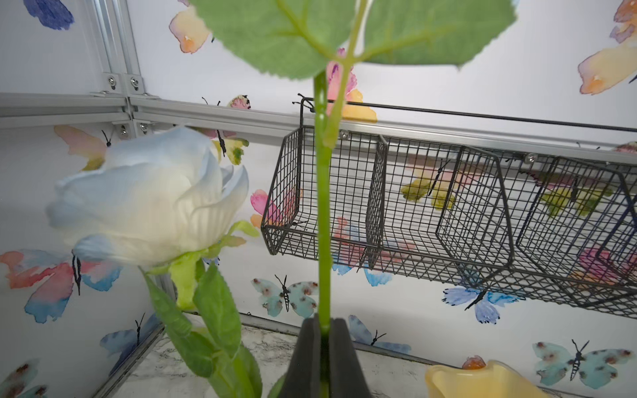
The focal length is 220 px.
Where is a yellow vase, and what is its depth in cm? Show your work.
Position in the image: (492, 382)
Opposite edges: (425, 379), (526, 379)
Apparent size = 526 - 425 = 101 px
Physical size: about 9.0 cm
Distance from the camera = focal length * physical size / apparent size = 220 * 9.0 / 101 = 19.6 cm
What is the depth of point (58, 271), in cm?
31.8
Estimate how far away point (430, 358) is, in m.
0.452
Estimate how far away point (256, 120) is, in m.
0.324
